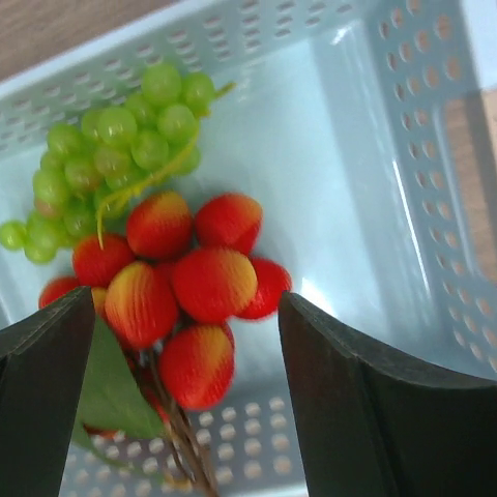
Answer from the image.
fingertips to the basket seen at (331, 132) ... 13 centimetres
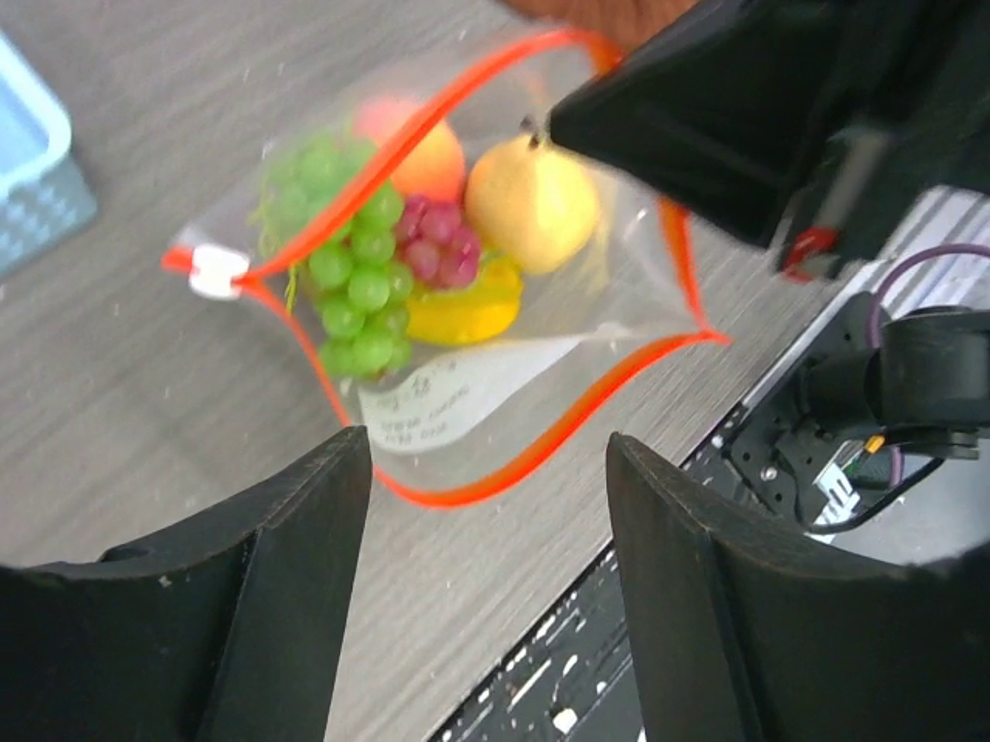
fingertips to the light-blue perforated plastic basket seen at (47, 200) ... 27 centimetres
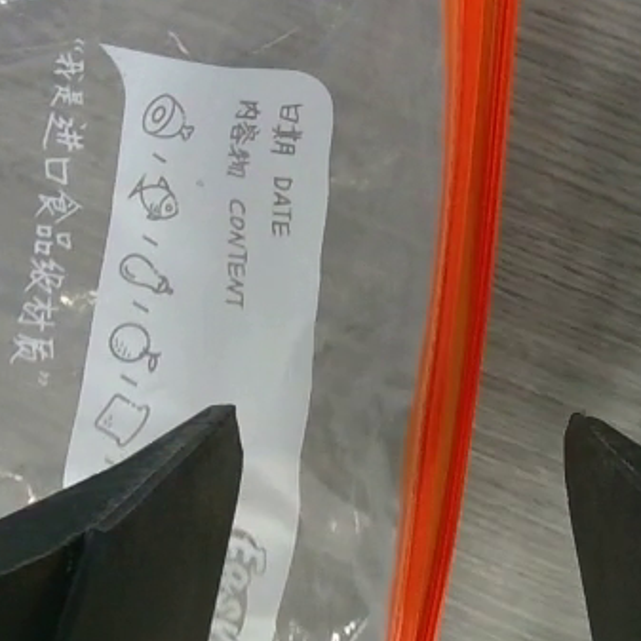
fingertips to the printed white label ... 8 centimetres
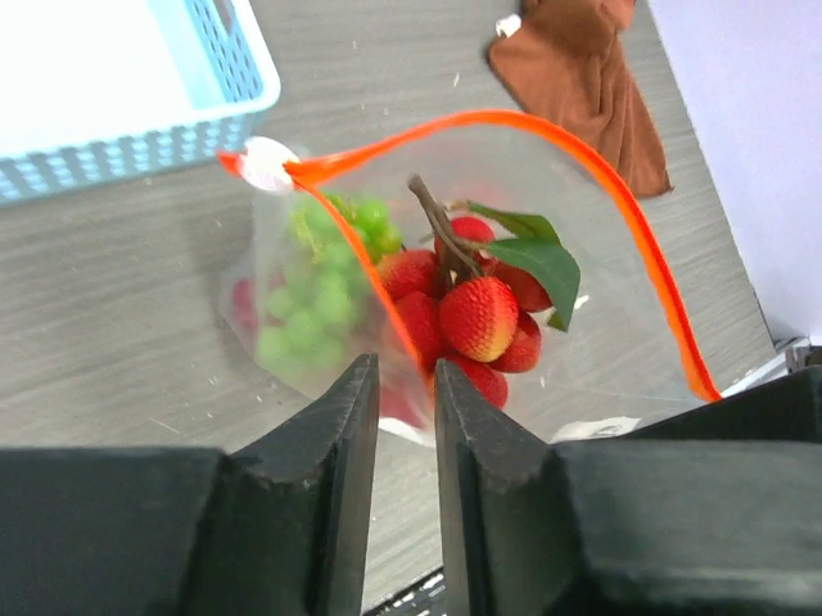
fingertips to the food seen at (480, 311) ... 8 centimetres
